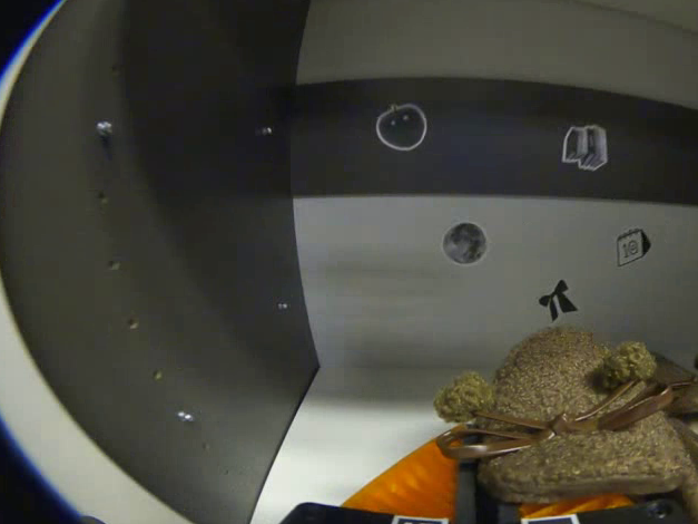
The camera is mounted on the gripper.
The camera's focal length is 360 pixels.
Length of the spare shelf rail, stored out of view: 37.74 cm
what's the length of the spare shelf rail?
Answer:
37.74 cm
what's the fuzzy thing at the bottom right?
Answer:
It's a brown, textured soft item with a shiny ribbon bow and fuzzy pom-poms.
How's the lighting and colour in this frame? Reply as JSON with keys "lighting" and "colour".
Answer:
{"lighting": "dim and uneven, with the left side in shadow", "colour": "mostly muted greys, with some brown and orange at the bottom"}
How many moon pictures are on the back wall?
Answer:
There is one moon picture on the back wall.
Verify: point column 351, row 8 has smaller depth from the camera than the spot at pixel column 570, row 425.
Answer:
no
